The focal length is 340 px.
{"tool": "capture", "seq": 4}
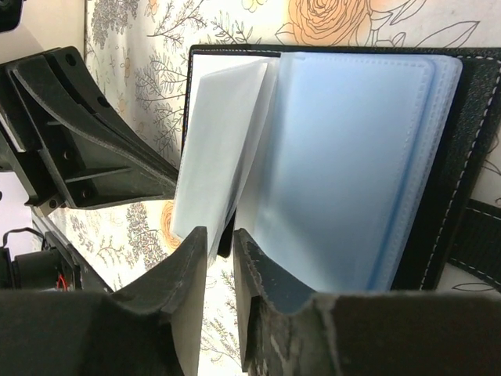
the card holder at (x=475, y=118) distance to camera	10 cm
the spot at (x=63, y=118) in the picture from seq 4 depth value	19 cm
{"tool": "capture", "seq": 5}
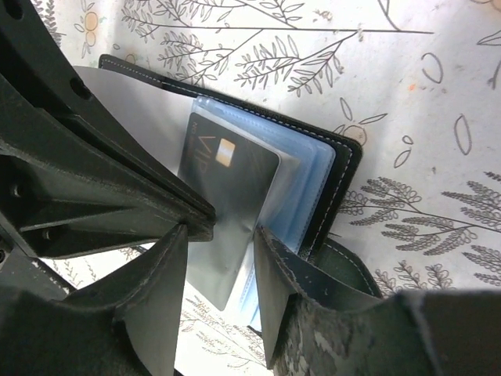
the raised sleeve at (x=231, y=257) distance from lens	16 cm
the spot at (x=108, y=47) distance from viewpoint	20 cm
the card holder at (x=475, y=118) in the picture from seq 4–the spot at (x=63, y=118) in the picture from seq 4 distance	20 cm
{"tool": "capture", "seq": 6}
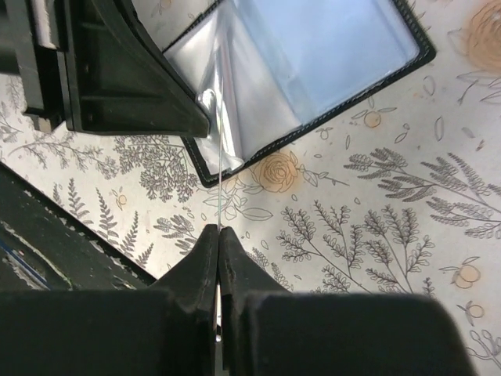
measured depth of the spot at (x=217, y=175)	24 cm
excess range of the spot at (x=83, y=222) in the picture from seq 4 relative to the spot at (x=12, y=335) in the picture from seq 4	39 cm
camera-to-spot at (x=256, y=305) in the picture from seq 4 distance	7 cm
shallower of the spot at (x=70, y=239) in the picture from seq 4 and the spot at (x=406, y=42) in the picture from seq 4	the spot at (x=406, y=42) in the picture from seq 4
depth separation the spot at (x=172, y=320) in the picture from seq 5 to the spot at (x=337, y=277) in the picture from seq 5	4 cm
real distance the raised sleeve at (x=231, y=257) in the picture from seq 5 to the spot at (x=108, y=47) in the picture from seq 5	14 cm
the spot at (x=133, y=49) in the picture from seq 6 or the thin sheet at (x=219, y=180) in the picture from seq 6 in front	the spot at (x=133, y=49) in the picture from seq 6
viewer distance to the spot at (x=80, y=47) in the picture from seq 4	35 cm
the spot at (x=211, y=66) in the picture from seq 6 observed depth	23 cm
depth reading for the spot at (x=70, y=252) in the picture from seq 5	15 cm
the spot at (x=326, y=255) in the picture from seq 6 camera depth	21 cm
